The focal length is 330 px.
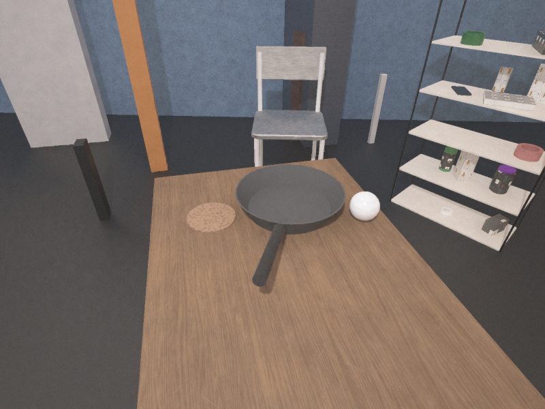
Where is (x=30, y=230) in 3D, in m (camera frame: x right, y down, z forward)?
(-1.375, 0.149, 1.900)

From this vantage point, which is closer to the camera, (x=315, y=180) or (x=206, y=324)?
(x=206, y=324)

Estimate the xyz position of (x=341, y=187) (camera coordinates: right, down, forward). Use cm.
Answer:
(15.4, -3.7, 74.6)

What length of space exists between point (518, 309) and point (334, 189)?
1.29 m

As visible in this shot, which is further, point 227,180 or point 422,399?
point 227,180

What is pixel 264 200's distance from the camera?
77.5 centimetres

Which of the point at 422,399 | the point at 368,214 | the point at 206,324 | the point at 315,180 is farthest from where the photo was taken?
the point at 315,180

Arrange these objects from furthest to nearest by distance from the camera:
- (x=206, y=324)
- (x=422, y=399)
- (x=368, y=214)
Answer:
(x=368, y=214)
(x=206, y=324)
(x=422, y=399)

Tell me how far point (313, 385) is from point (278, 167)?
20.18 inches

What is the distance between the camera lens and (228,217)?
0.72m

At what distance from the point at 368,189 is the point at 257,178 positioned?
5.388ft

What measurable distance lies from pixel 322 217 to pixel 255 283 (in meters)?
0.28

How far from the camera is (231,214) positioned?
728mm

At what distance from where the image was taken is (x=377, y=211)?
2.265 ft

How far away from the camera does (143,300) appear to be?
150.6 centimetres

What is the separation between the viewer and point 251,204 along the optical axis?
0.76 m

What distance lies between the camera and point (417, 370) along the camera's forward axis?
0.45 meters

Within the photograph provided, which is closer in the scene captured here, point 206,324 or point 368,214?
point 206,324

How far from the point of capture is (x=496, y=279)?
162.8 centimetres

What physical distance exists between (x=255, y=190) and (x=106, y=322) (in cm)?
104.6

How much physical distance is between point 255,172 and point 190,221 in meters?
0.20

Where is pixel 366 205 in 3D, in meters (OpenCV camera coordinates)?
(0.192, 0.002, 0.680)

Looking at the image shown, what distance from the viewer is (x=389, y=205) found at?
2135 mm
